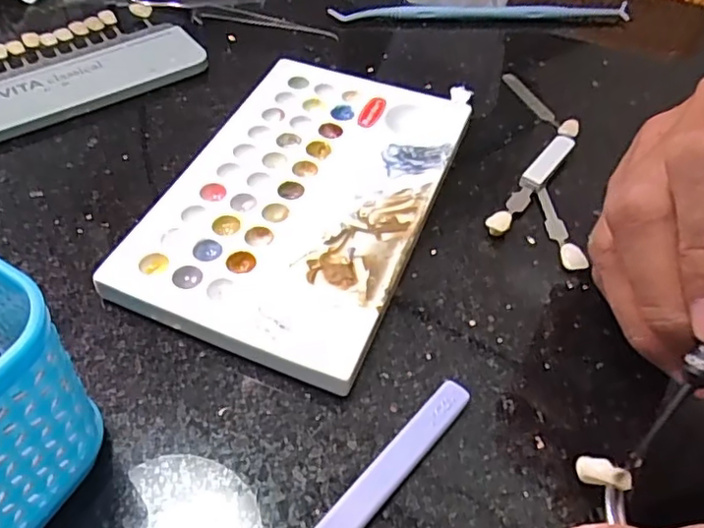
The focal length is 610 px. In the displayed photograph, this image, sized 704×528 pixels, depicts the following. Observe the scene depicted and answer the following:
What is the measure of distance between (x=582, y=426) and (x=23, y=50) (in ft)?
0.99

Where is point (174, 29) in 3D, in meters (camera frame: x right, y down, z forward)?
(-0.095, -0.124, 0.318)

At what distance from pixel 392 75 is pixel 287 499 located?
0.22 metres

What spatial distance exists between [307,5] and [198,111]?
0.16 meters

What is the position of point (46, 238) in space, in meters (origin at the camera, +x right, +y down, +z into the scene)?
(-0.117, -0.010, 0.222)

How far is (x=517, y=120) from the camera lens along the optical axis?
290 millimetres

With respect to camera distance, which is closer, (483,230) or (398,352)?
(398,352)

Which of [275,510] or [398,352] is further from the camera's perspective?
[398,352]

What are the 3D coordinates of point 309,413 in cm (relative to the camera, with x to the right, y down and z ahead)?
(-1.3, 4.6, 18.4)

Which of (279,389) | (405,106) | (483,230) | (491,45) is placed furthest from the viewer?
(491,45)

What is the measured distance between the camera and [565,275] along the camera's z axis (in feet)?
0.76

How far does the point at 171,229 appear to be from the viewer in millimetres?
215

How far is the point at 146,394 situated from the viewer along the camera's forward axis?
0.600ft

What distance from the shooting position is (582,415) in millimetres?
193

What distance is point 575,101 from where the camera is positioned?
30.7cm

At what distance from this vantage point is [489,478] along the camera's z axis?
17.6 centimetres

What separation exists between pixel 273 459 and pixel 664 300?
11.2 centimetres

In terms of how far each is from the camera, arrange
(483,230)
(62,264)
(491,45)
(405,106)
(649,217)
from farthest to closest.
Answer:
(491,45)
(405,106)
(483,230)
(62,264)
(649,217)

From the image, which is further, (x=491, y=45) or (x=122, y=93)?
(x=491, y=45)

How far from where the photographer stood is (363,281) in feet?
0.68

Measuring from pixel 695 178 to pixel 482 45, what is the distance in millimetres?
213

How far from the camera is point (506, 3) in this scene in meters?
0.36

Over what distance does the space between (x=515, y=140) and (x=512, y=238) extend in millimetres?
63
